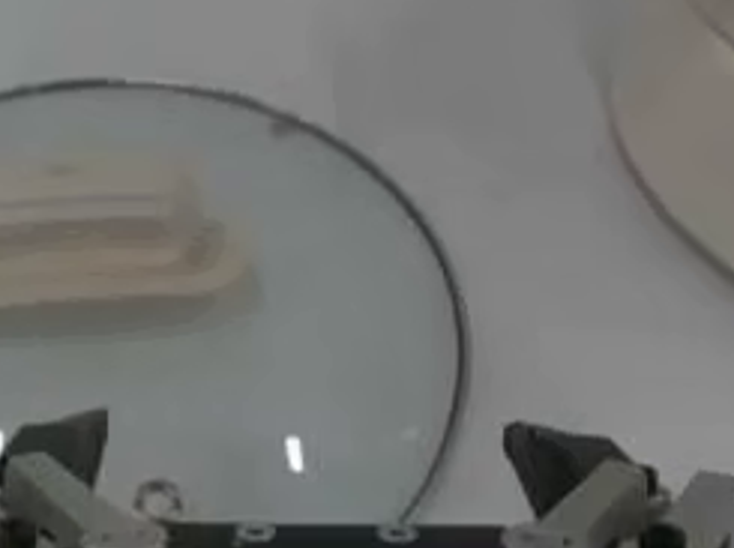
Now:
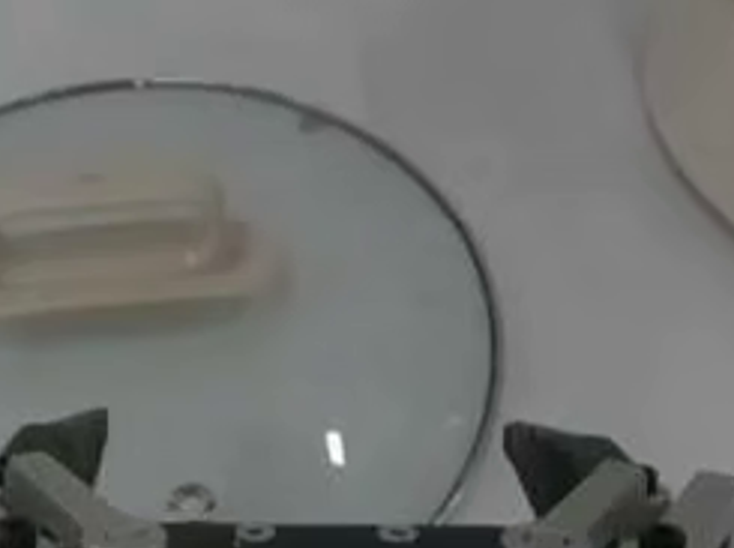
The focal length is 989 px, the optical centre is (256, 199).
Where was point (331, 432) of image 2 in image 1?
[291, 438]
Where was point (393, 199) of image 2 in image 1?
[363, 205]
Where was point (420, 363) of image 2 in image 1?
[388, 368]
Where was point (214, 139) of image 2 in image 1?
[184, 141]
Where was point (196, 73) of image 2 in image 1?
[167, 76]
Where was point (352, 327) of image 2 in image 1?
[319, 331]
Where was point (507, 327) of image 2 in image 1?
[474, 335]
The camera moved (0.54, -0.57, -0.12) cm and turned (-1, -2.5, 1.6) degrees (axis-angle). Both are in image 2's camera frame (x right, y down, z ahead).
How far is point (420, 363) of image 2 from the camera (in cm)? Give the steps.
Match in image 1: (388, 368)
Lens distortion: small
With the camera's turn undone = (388, 368) rotated by (1, 2.5, -1.6) degrees = (436, 347)
Shift in x = 436 - 420 = 16 px
Pixels from centre = 436 - 256 = 180 px
Depth = (focal length × move right - pixels from centre × move ahead) / shift = (989 × 0.54 - 180 × (-0.12)) / 16 = (534.06 - (-21.6)) / 16 = 555.66 / 16 = 34.7 cm
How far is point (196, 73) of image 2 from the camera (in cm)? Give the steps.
Match in image 1: (167, 76)
Lens distortion: small
With the camera's turn undone = (167, 76) rotated by (1, 2.5, -1.6) degrees = (207, 61)
Shift in y = 61 - 73 = -12 px
Pixels from centre = 61 - 199 = -138 px
Depth = (focal length × move down - pixels from centre × move ahead) / shift = (989 × (-0.57) - (-138) × (-0.12)) / (-12) = (-563.73 - 16.56) / (-12) = -580.29 / (-12) = 48.4 cm
